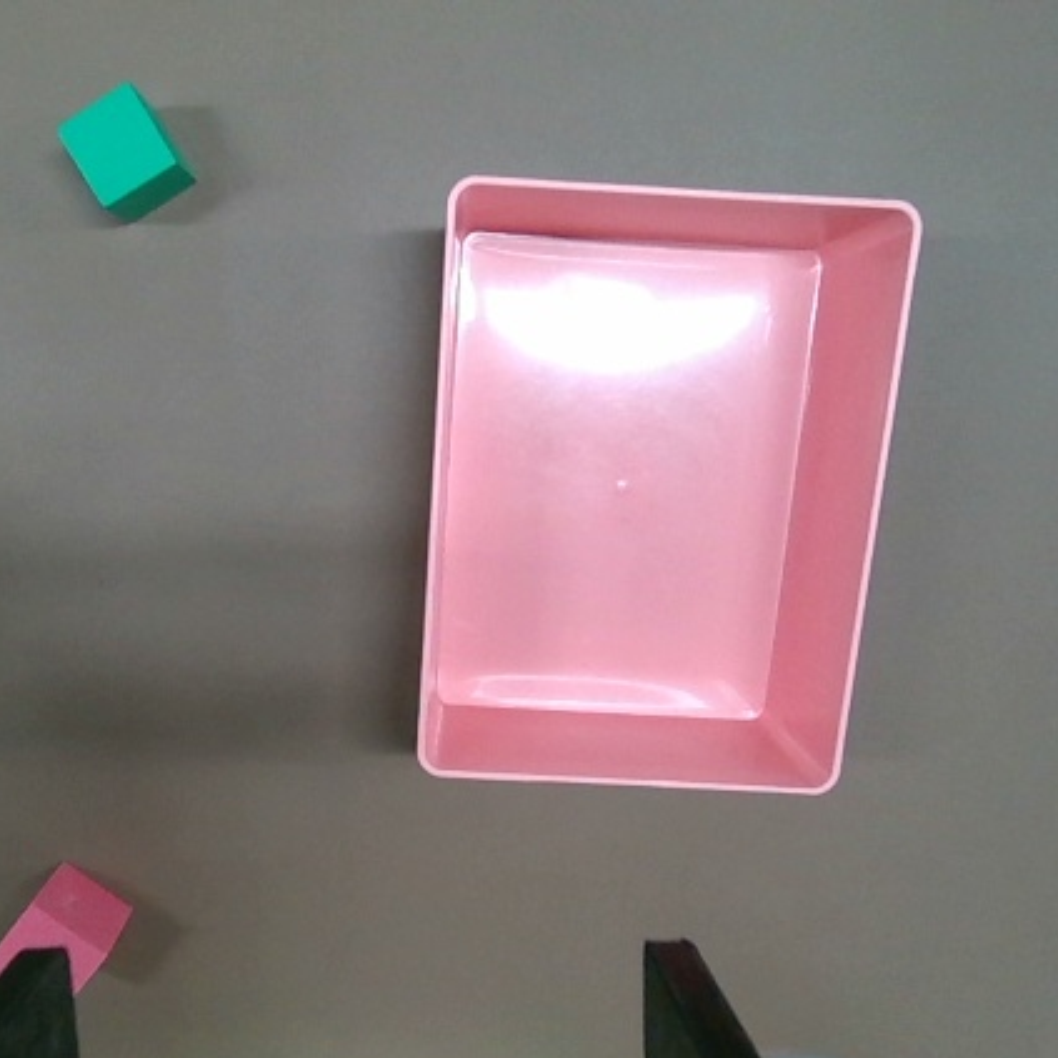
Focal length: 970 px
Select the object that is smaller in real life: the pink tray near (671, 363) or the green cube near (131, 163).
the green cube
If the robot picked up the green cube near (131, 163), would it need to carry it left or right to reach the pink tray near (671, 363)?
right
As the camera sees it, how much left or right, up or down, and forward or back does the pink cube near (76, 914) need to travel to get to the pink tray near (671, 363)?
right: 37.6cm, up: 34.7cm, back: 2.0cm
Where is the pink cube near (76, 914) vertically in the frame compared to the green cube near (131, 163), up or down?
down
